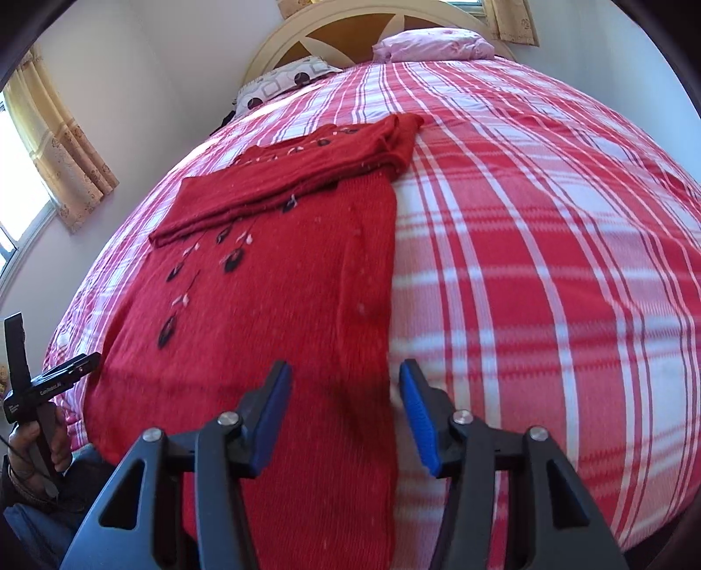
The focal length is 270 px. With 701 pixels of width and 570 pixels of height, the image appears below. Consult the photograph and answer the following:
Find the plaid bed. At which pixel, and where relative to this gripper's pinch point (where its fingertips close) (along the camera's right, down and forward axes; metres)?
(547, 245), offset (0.122, -0.069, -0.005)

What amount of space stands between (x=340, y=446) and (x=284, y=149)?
0.418m

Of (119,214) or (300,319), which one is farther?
(119,214)

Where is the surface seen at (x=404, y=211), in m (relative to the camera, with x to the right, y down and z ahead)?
(0.044, -0.062, 0.181)

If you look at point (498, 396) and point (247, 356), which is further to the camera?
point (247, 356)

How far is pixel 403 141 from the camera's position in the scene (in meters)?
0.235

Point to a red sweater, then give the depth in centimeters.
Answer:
(280, 272), 18.1 centimeters

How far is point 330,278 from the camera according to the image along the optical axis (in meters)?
0.158

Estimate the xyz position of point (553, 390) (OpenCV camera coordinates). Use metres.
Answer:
(0.096, 0.041, 0.089)

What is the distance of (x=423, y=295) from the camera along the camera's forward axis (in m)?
0.137

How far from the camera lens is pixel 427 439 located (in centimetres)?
7.4

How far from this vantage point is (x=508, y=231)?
139mm

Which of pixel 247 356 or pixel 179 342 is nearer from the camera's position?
pixel 247 356

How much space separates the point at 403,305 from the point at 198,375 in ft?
0.454

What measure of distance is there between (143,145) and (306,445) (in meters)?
2.087

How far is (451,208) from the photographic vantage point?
0.168 metres

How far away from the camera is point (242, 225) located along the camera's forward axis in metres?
0.262

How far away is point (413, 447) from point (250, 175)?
36.0 cm

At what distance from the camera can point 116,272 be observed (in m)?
0.382
